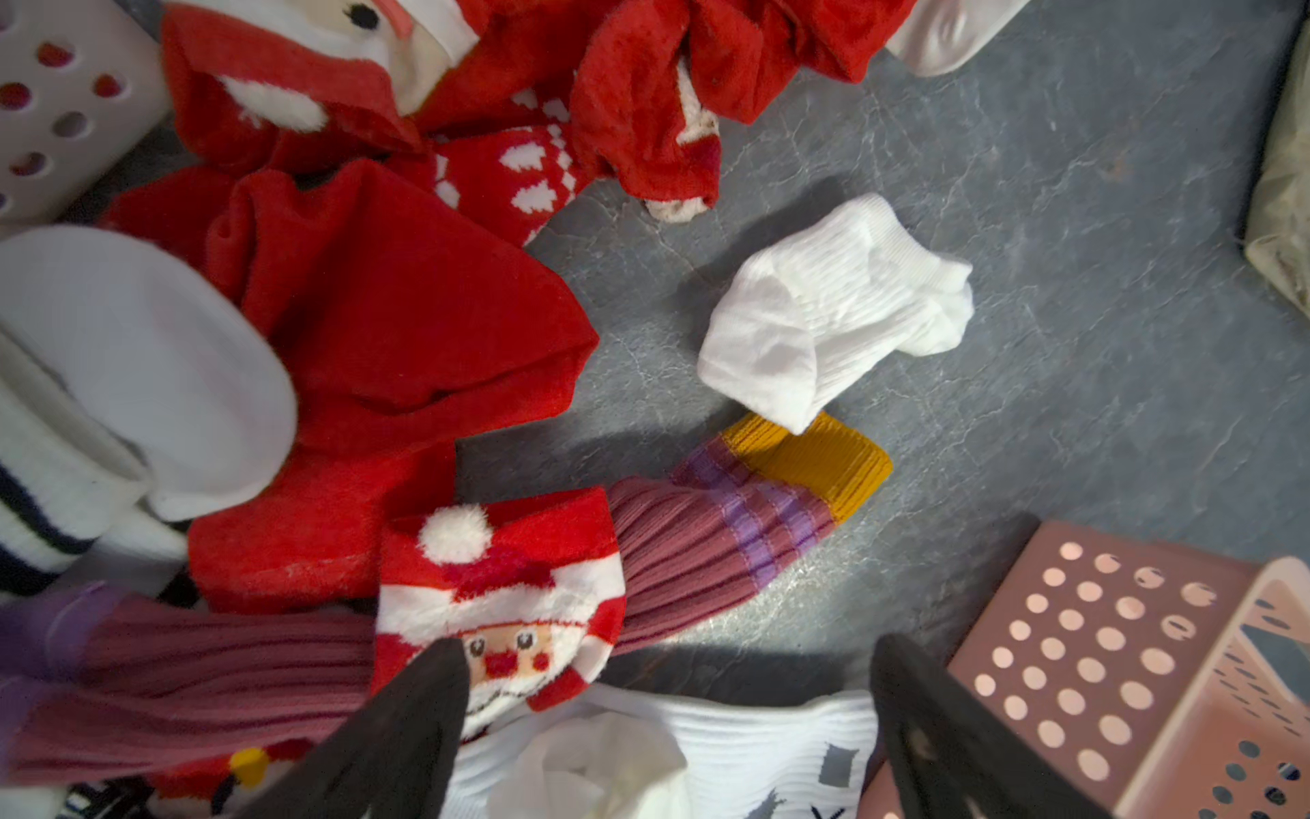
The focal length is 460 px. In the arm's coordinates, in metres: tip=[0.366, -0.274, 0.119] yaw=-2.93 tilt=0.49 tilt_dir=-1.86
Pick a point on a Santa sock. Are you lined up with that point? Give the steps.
Santa sock: pixel (503, 602)
Spot straight below the gripper: (613, 552)
Gap right in the image ~ -0.037 m
Gap up in the image ~ -0.015 m
Image right, in the arm's axes = (cos(yaw), sin(yaw)) = (cos(-2.93), sin(-2.93)) = (-0.978, -0.210)
Image up, in the arm's axes = (-sin(yaw), cos(yaw)) = (0.210, -0.978)
Move = gap right * image right + gap up * image up = -0.037 * (-0.978, -0.210) + (-0.015) * (0.210, -0.978) = (0.033, 0.022) m
New position = tip + move = (0.366, -0.274) + (0.033, 0.022) = (0.399, -0.252) m
Distance to move = sqrt(0.033**2 + 0.022**2) = 0.040 m
Lined up (within 0.02 m)? 0.040 >= 0.02, so no
